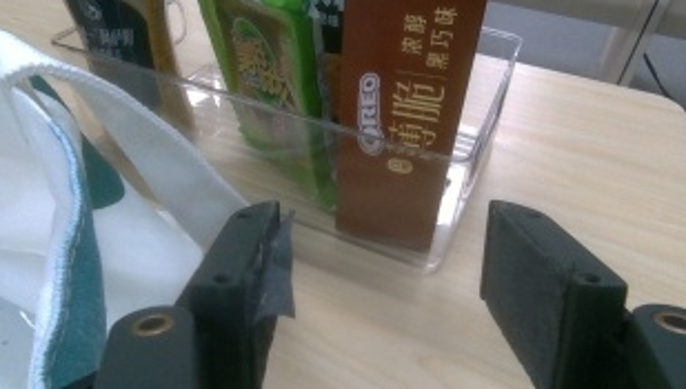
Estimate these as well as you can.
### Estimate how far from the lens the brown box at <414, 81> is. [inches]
7.9 inches

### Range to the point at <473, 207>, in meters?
0.306 meters

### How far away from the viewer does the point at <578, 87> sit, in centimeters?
43.3 centimeters

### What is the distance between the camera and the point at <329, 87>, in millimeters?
237 millimeters

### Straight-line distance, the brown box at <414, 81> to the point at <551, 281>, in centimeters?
13.9 centimeters

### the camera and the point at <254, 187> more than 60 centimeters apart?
no

